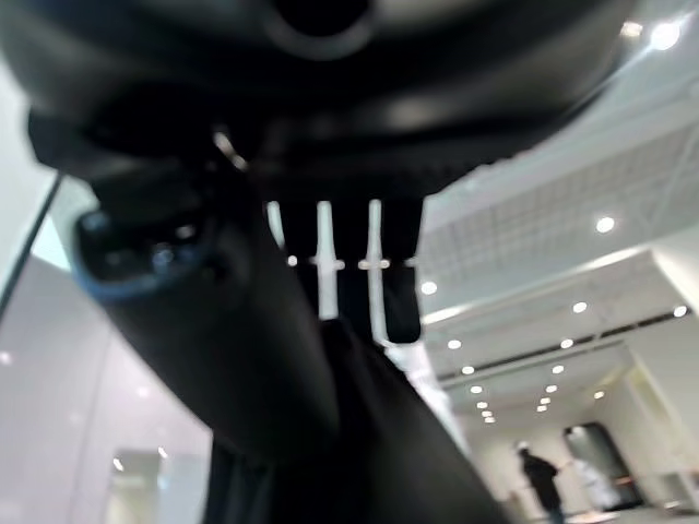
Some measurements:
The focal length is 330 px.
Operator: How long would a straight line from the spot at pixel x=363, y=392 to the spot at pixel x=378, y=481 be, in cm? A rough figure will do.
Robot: 2 cm.
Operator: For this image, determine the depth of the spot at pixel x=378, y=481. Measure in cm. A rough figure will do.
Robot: 8 cm.
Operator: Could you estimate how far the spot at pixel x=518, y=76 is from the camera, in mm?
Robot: 48 mm.
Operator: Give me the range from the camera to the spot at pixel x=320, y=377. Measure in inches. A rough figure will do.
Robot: 3 in.
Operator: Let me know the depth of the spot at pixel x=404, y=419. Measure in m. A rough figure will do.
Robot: 0.08 m.
